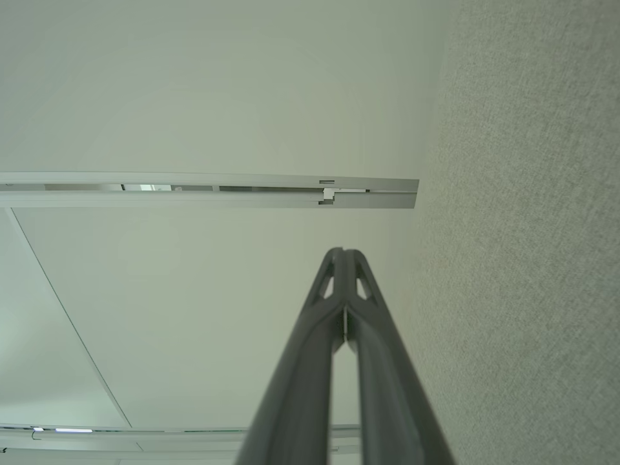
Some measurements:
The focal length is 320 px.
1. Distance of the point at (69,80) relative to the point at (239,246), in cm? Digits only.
41.2
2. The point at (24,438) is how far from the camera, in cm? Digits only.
102.6
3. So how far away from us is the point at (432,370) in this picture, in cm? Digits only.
34.5
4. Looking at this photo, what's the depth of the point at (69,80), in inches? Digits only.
21.8
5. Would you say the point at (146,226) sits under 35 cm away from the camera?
no
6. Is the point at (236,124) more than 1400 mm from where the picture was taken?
no
